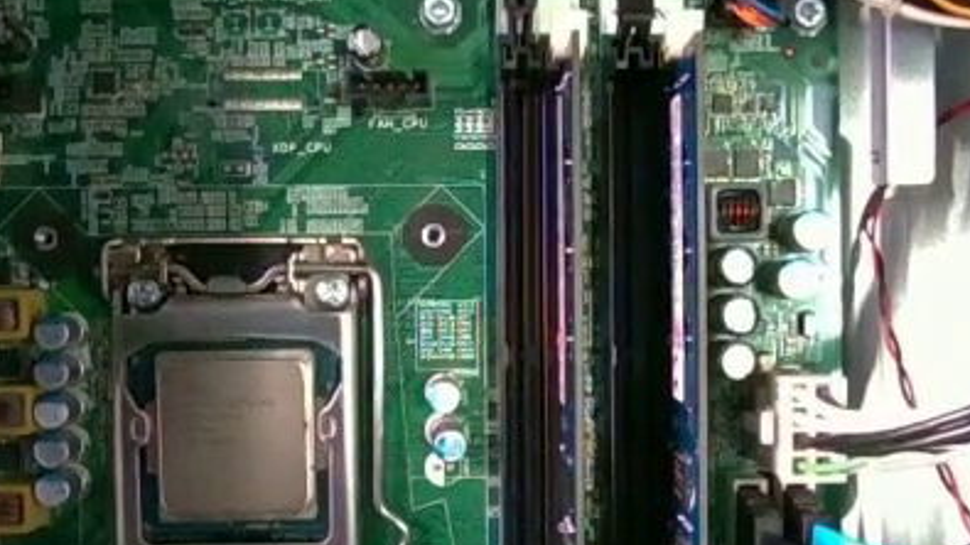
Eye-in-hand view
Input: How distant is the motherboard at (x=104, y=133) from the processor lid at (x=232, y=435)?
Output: 64 millimeters
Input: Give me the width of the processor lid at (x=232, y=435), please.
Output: 30 millimeters
